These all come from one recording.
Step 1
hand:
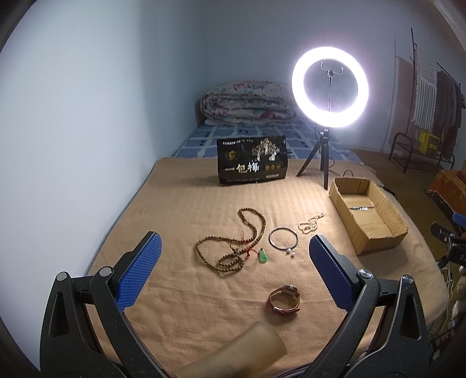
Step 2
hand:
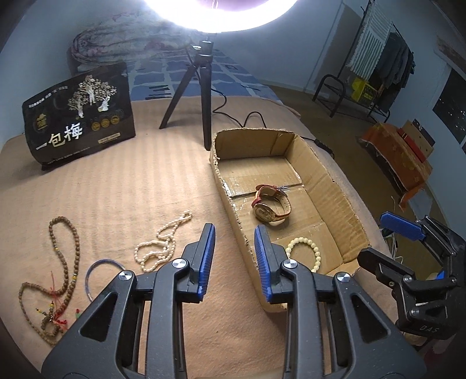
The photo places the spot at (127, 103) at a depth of 0.26 m.
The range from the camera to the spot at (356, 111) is 2.03 m.
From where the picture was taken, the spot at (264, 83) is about 1.68 m away.
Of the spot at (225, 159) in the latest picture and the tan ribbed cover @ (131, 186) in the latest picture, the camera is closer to the tan ribbed cover @ (131, 186) in the latest picture.
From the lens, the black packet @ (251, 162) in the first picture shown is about 0.58 m away.
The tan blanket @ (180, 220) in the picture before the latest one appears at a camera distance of 0.46 m.
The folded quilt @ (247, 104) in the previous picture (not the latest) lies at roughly 1.20 m from the camera.
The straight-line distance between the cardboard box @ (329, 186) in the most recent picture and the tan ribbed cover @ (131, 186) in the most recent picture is 0.32 m.
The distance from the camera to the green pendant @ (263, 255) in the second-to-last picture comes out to 0.36 m.
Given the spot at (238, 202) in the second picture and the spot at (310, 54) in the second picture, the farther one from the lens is the spot at (310, 54) in the second picture.
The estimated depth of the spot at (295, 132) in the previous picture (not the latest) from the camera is 1.15 m.
